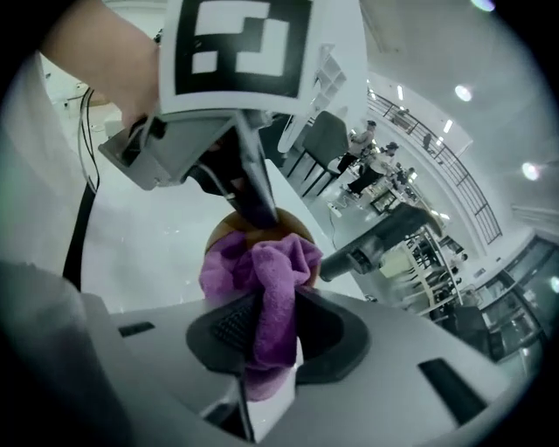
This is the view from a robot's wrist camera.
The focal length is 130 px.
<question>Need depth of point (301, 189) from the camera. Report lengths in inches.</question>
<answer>57.3 in</answer>
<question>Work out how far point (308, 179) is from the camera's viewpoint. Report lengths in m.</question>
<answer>1.706 m</answer>
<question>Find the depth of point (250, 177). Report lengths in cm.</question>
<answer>8.2 cm</answer>
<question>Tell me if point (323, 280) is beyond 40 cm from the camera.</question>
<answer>no</answer>
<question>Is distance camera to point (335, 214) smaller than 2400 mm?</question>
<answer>yes</answer>
